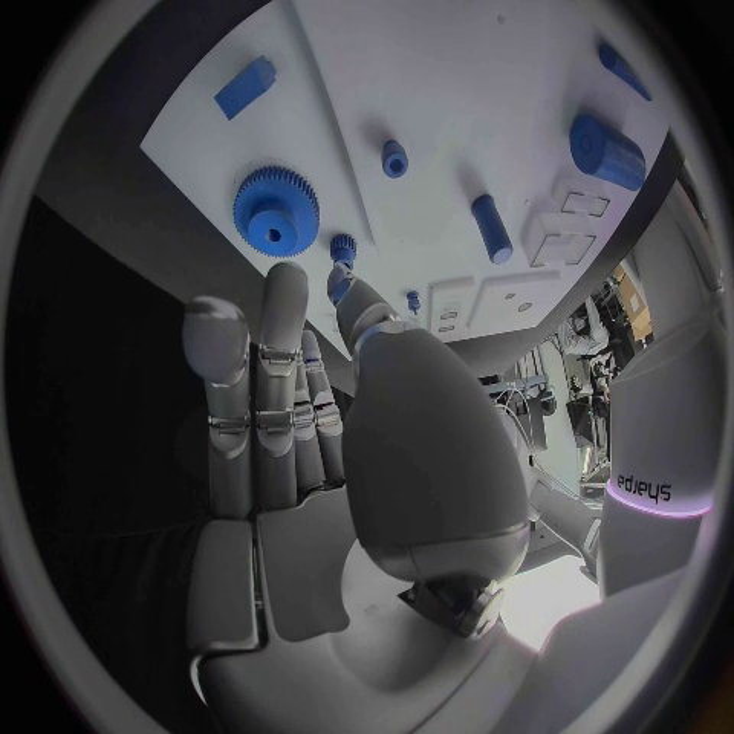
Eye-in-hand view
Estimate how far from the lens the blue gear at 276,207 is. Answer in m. 0.105 m
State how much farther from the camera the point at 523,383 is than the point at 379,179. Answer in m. 1.089 m
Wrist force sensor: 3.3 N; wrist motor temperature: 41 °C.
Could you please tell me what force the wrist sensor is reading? The wrist force sensor is reading 3.3 N.
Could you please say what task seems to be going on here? A robot hand seems to be handling blue parts on a white work surface, perhaps for an assembly task.
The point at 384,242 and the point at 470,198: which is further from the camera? The point at 384,242
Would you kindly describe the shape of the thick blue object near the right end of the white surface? It is a cylinder.
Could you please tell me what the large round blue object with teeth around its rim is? It is a gear.
